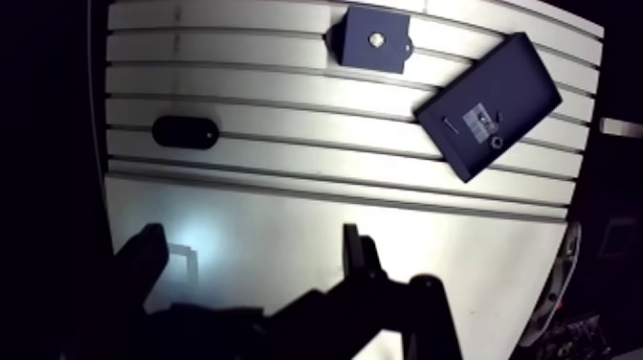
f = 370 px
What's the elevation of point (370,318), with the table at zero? ~41.3 cm
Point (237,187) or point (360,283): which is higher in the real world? point (360,283)
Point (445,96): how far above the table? ~3.1 cm
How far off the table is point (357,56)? ~7.3 cm
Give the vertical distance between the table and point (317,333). ~43.2 cm
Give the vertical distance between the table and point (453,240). ~0.0 cm
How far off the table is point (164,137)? ~1.8 cm
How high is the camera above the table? ~50.9 cm
